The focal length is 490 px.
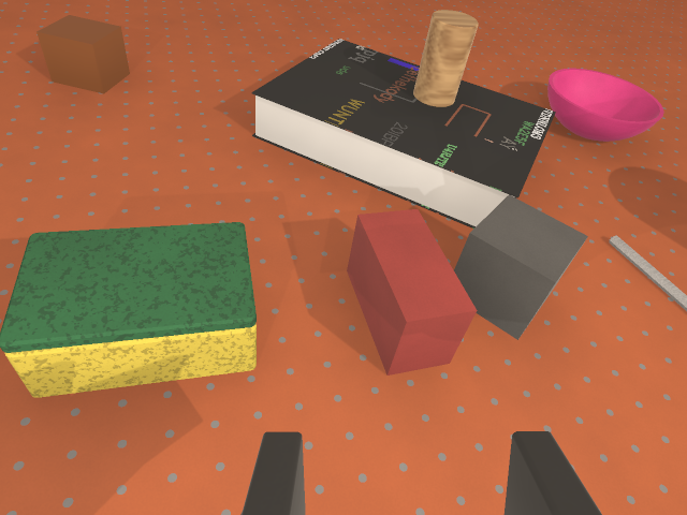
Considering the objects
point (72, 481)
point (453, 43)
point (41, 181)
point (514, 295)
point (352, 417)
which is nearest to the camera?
point (72, 481)

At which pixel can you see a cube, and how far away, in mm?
(515, 263), 224 mm

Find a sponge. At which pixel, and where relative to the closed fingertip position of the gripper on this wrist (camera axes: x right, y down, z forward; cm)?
[131, 307], offset (-9.2, -2.6, 8.9)

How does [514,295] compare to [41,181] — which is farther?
[41,181]

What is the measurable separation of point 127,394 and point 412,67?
312 mm

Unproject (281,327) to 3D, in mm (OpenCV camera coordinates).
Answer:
(-30, 34, 233)

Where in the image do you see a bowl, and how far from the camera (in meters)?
(603,102), 0.434 meters

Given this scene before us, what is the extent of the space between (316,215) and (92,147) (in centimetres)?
15.3

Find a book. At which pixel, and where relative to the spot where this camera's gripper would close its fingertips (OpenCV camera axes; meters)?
[403,134], offset (0.026, -0.123, 0.214)

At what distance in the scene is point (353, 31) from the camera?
0.508 metres

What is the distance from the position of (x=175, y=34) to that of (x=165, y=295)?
1.145 feet

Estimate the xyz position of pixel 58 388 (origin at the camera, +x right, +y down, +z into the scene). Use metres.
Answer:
(-0.112, 0.052, 0.191)

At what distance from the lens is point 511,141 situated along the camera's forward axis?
32.1 cm

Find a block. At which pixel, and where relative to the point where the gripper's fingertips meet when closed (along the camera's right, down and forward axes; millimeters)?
(407, 291), offset (15, -31, 111)

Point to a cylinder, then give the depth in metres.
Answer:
[444,57], 0.316 metres

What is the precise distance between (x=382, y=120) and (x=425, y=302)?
0.159m

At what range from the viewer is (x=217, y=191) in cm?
29.8

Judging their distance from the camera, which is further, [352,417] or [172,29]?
[172,29]

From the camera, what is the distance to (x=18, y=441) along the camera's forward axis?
7.16 inches

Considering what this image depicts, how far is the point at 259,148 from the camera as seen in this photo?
0.336 metres

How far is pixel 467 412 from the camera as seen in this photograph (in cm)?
21.4

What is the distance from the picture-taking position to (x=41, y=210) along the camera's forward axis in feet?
0.877

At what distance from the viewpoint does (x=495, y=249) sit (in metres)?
0.227
